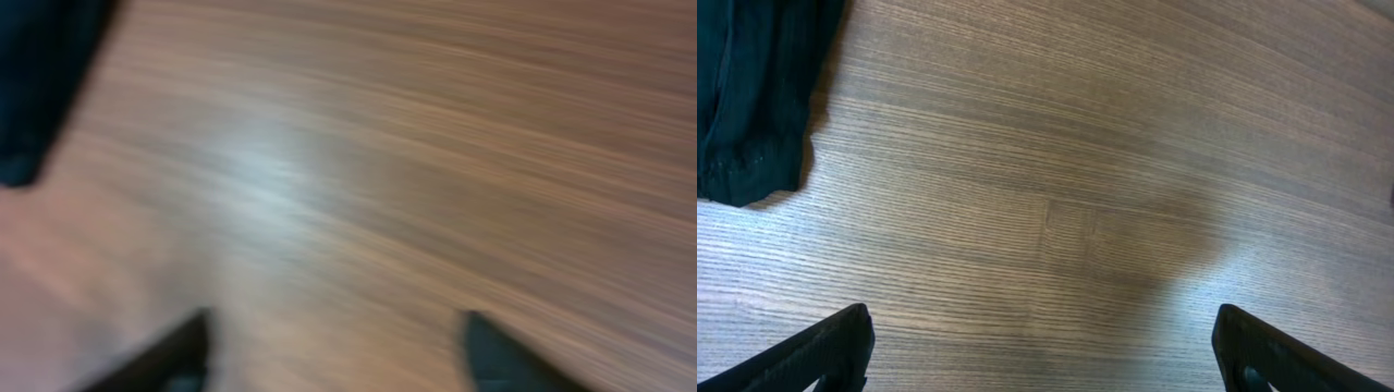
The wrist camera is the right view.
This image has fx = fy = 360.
What's the planar correction from the current tool axis to the black cloth seen at (752,98)? Round it.
About 6 inches left and 2 inches up.

Tool tip moves 9 inches along its heading. Still short of the black cloth seen at (752,98) afterwards?
no

